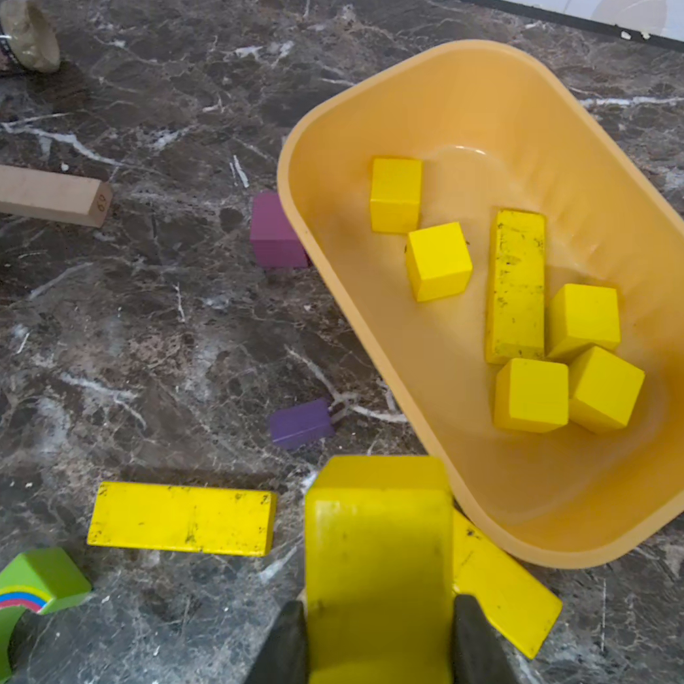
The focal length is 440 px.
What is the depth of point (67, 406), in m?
0.254
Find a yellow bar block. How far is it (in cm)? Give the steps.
Pixel: (143, 514)
Edges: (93, 513), (272, 524)
Apparent size = √((272 − 93)² + (524 − 513)²) = 179 px
Actual size ≈ 9.2 cm
Distance from the camera = focal length × actual size / apparent size = 440 × 9.2 / 179 = 22.6 cm
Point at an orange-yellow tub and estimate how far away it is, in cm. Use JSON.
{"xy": [566, 493], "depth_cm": 23.7}
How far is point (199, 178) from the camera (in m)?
0.297
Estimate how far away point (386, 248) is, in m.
0.279
